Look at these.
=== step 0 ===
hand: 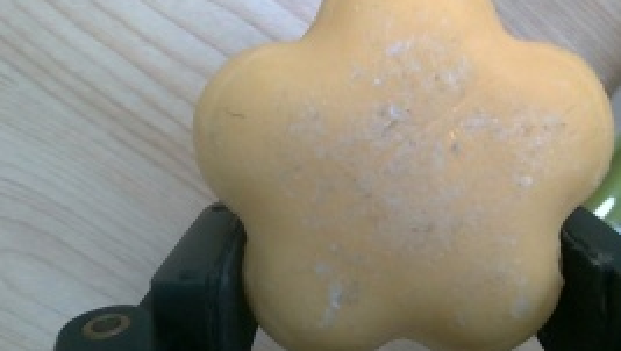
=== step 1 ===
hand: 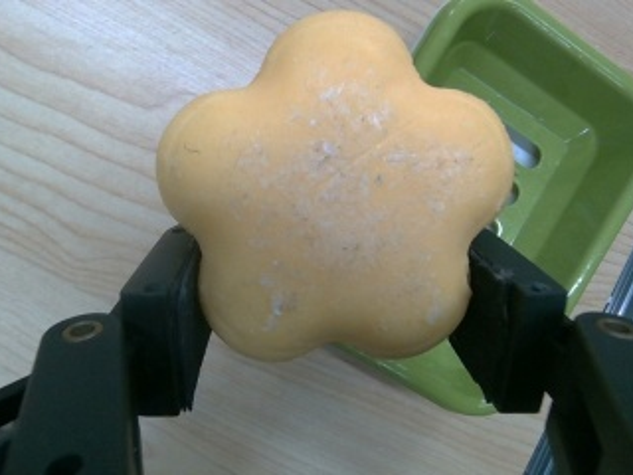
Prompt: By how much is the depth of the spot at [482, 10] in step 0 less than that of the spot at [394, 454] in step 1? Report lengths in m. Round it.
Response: 0.11

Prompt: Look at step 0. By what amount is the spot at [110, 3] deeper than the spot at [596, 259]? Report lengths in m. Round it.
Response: 0.07

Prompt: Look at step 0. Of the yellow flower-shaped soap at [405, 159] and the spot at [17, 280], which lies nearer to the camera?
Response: yellow flower-shaped soap at [405, 159]

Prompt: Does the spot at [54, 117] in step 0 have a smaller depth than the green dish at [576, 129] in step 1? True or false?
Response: true

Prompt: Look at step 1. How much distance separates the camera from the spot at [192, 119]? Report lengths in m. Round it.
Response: 0.07

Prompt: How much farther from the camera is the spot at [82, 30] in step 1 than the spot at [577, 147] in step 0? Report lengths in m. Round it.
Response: 0.09

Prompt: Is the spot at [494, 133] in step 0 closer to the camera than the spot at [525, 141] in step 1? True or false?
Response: true

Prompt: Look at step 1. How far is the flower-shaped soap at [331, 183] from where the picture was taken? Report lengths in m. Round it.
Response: 0.07

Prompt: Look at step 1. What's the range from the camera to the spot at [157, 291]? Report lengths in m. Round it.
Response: 0.07

